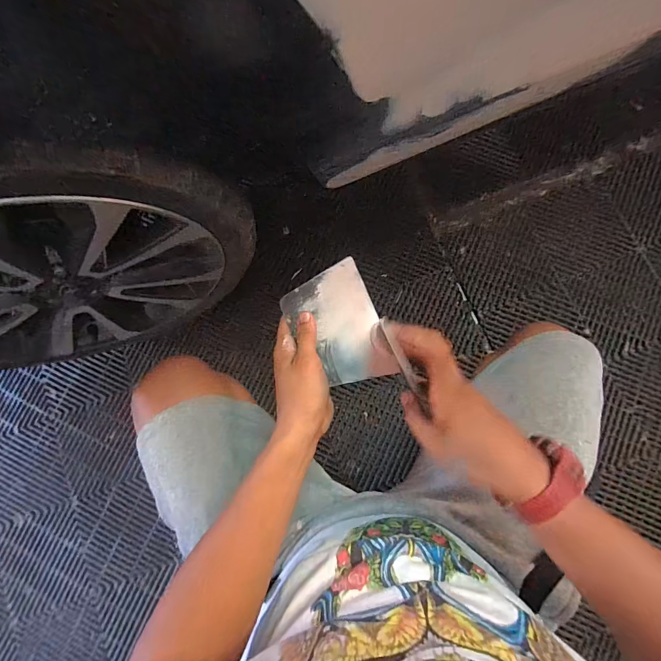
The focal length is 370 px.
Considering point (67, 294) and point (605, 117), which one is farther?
point (605, 117)

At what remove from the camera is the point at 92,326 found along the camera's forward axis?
2.525 feet

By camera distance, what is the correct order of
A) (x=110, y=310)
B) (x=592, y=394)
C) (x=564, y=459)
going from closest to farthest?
(x=564, y=459)
(x=592, y=394)
(x=110, y=310)

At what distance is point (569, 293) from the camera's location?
832 millimetres

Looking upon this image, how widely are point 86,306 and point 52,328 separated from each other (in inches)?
3.30

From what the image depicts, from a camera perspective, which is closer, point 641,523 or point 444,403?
point 444,403

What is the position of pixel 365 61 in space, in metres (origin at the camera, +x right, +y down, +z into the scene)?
(0.053, -0.411, 0.562)

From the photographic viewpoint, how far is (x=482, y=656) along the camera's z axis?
0.785 ft

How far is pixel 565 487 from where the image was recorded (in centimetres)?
30.4

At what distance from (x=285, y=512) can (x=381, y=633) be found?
140 millimetres

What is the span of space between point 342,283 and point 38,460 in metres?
0.897

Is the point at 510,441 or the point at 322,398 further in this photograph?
the point at 322,398

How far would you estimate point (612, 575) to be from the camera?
0.976 feet

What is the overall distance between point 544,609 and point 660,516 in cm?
52.7

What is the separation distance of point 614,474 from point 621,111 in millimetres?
840

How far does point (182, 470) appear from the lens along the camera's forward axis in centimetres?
46.0

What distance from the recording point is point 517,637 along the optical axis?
283mm

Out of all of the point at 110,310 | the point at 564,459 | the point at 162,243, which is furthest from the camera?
the point at 110,310

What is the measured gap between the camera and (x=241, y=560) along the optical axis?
0.352 m

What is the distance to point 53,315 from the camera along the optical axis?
0.634 m

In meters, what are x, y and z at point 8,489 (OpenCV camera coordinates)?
(-0.755, 0.371, 0.859)

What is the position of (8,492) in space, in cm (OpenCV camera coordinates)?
(-75.3, 37.9, 85.9)

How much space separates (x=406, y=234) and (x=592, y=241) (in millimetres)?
428
